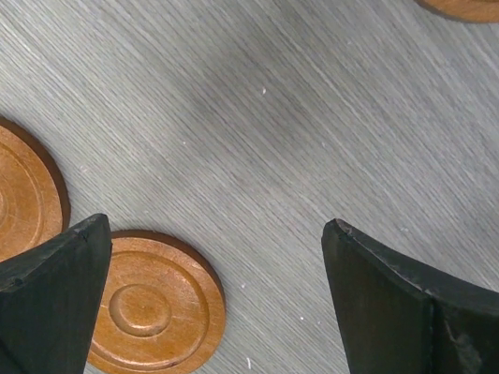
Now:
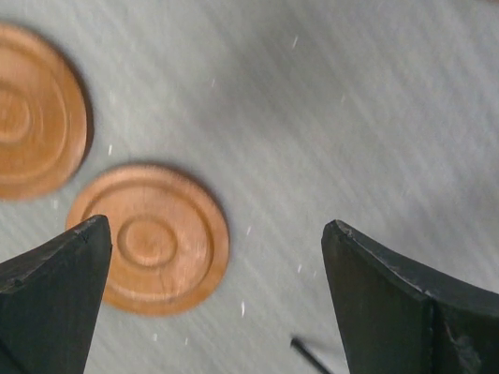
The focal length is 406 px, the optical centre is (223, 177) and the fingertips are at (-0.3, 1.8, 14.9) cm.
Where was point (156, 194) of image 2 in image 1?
[142, 263]
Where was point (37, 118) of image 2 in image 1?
[11, 200]
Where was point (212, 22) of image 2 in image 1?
[174, 84]
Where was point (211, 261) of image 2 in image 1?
[208, 322]
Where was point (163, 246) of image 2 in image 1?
[157, 312]
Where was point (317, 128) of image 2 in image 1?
[299, 176]
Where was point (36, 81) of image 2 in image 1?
[2, 163]
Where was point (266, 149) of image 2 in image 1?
[248, 204]
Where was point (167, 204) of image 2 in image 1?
[154, 272]
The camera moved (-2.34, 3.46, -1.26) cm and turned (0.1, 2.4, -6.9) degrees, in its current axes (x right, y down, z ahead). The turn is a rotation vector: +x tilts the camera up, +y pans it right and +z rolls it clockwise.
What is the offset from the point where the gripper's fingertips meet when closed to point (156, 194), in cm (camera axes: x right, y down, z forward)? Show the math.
In image 1: (142, 263)
Lens distortion: small
Without the rotation = (142, 263) rotated by (-0.1, -2.4, 6.9) degrees = (114, 253)
Disparity in y = 253 - 194 = 59 px
Pixels from centre = 253 - 177 = 76 px
Depth = (focal length * move down - pixels from centre * move ahead) / disparity = (406 * 3.46 - 76 * (-1.26)) / 59 = (1404.76 - (-95.76)) / 59 = 1500.52 / 59 = 25.4 cm
Right of the camera = (x - centre x) * depth / focal length = (156 - 223) * 25.4 / 406 = -4.2 cm
Down from the camera = (y - centre y) * depth / focal length = (194 - 177) * 25.4 / 406 = 1.1 cm
Offset = (right, down, depth) - fingertips = (-4.2, 1.1, 25.4) - (-0.3, 1.8, 14.9) = (-3.9, -0.7, 10.5) cm
Between the fingers? no
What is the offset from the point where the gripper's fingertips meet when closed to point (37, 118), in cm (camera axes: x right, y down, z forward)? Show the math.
In image 1: (11, 200)
Lens distortion: small
Without the rotation = (11, 200) rotated by (-0.1, -2.4, 6.9) degrees = (-12, 174)
Disparity in y = 174 - 118 = 56 px
Pixels from centre = 174 - 177 = -3 px
Depth = (focal length * move down - pixels from centre * move ahead) / disparity = (406 * 3.46 - (-3) * (-1.26)) / 56 = (1404.76 - 3.78) / 56 = 1400.98 / 56 = 25.0 cm
Right of the camera = (x - centre x) * depth / focal length = (37 - 223) * 25.0 / 406 = -11.5 cm
Down from the camera = (y - centre y) * depth / focal length = (118 - 177) * 25.0 / 406 = -3.6 cm
Offset = (right, down, depth) - fingertips = (-11.5, -3.6, 25.0) - (-0.3, 1.8, 14.9) = (-11.2, -5.4, 10.1) cm
Between the fingers? no
